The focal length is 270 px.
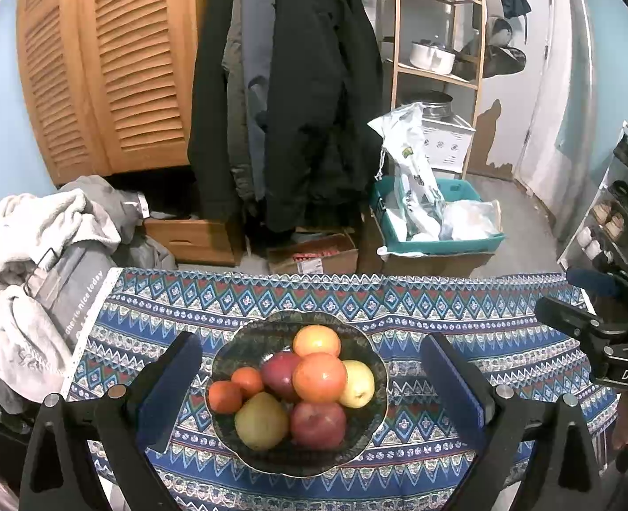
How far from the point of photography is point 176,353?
0.087 meters

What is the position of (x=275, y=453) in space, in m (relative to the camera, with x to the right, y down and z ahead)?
(-0.049, 0.258, 0.282)

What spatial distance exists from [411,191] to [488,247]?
10.87 inches

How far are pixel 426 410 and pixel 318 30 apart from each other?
0.710 meters

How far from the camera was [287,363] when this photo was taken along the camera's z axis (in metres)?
0.335

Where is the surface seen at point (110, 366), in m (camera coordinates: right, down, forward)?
(-0.353, 0.194, 0.343)

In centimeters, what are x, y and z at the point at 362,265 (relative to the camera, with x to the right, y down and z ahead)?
(15.3, 3.0, 84.1)

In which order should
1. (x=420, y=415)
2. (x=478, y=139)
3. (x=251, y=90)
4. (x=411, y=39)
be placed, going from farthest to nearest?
(x=478, y=139) > (x=411, y=39) > (x=251, y=90) > (x=420, y=415)

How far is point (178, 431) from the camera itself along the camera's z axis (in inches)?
11.77

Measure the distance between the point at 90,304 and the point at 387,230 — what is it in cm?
70.4

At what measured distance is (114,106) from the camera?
532 millimetres

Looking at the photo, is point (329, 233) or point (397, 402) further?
point (329, 233)

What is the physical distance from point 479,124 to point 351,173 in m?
1.392

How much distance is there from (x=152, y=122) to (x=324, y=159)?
19.57 inches

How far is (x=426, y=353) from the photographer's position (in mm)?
100

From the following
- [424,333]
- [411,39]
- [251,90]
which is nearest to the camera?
[424,333]

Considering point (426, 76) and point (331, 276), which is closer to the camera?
point (331, 276)

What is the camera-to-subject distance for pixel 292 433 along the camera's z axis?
0.282 metres

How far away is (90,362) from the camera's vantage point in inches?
13.06

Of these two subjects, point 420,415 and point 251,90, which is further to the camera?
point 251,90

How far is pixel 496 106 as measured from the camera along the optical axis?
1.268 meters

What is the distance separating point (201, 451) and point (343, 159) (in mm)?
689

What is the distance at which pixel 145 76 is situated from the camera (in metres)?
0.489
